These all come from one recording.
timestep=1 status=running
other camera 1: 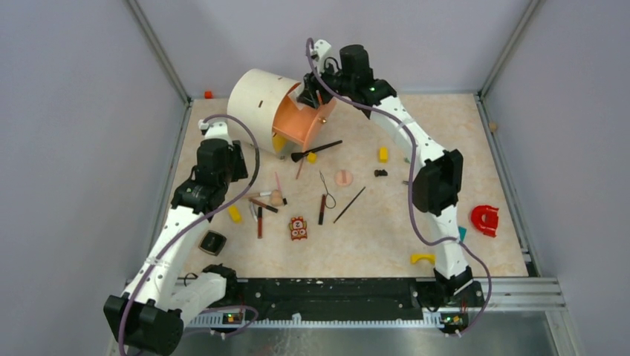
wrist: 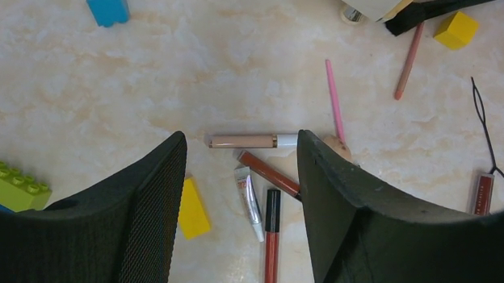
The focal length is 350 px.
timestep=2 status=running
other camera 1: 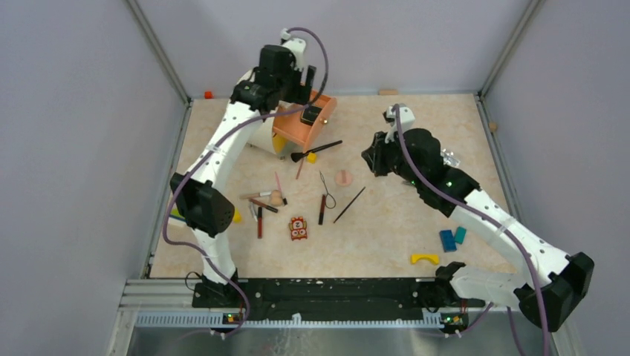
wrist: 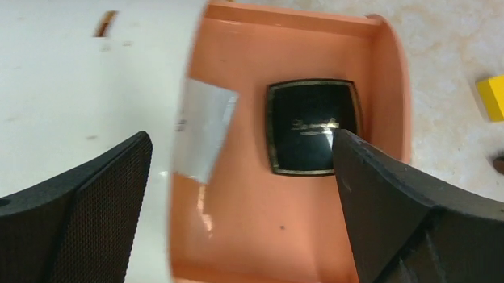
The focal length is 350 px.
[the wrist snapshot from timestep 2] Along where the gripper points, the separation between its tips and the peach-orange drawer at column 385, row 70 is 3 inches.
